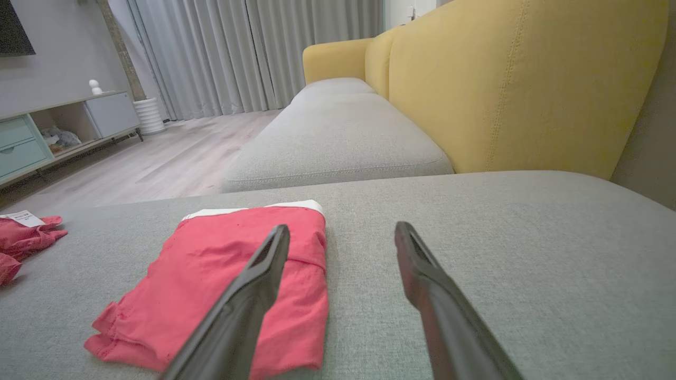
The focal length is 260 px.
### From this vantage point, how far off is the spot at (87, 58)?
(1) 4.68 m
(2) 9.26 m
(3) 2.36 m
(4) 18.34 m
3

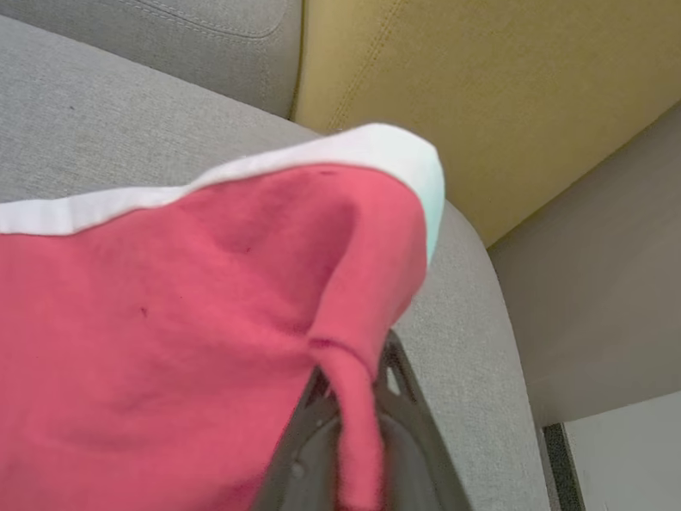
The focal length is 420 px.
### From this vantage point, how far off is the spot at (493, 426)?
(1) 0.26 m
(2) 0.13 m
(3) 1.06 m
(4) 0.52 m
1

